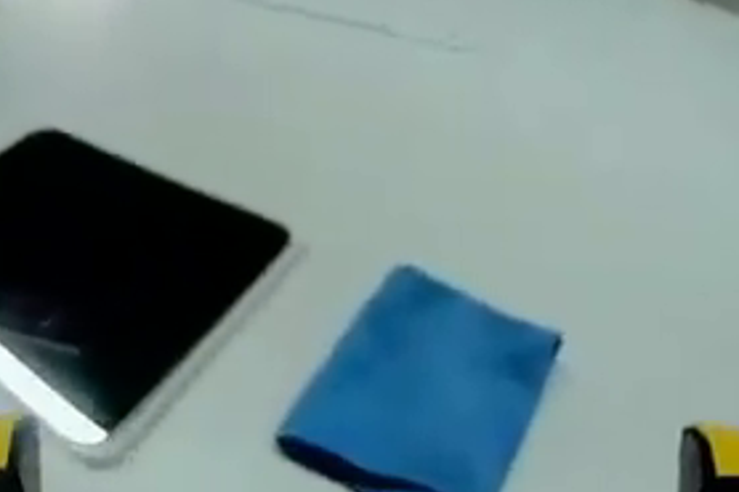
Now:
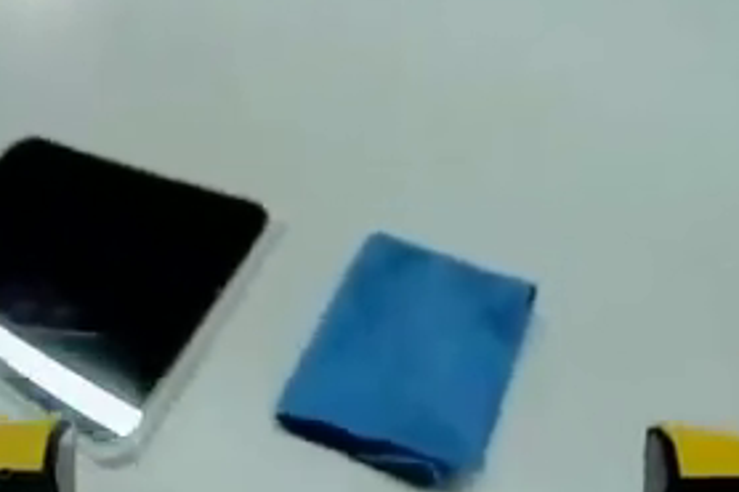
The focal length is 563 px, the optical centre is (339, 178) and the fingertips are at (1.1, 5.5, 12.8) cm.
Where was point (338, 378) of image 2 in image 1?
[348, 408]
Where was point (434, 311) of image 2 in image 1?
[455, 350]
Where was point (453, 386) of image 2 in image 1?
[469, 428]
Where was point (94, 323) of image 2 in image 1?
[92, 320]
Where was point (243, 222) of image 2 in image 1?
[263, 240]
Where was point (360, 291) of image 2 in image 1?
[378, 322]
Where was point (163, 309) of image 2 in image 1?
[166, 316]
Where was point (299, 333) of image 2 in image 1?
[310, 357]
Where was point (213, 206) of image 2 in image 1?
[234, 221]
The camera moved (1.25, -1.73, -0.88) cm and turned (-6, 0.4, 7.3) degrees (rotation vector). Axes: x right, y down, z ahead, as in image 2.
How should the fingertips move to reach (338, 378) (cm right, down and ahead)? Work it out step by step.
Same point in image 1: (348, 408)
Lens distortion: small
Corrected for the turn = (348, 408) rotated by (6, -0.4, -7.3) degrees = (368, 339)
Parallax in y = 339 - 378 = -39 px
Pixels from centre = 339 - 178 = 161 px
Depth = (focal length · move down - pixels from centre · move ahead) / parallax = (563 · (-1.73) - 161 · (-0.88)) / (-39) = (-973.99 - (-141.68)) / (-39) = -832.31 / (-39) = 21.3 cm
Right of the camera ≈ 0.0 cm
Down from the camera ≈ 7.9 cm
From the fingertips = (right, down, depth) - fingertips = (0.0, 7.9, 21.3) - (1.1, 5.5, 12.8) = (-1.1, 2.4, 8.5) cm
Between the fingers? no
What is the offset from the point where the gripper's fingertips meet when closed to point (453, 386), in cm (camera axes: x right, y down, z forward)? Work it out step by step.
Same point in image 1: (469, 428)
Lens distortion: too large to triangulate
Depth by eye ≈ 21.3 cm
Right of the camera ≈ 4.6 cm
Down from the camera ≈ 8.4 cm
From the fingertips = (right, down, depth) - fingertips = (4.6, 8.4, 21.3) - (1.1, 5.5, 12.8) = (3.5, 2.9, 8.5) cm
Between the fingers? no
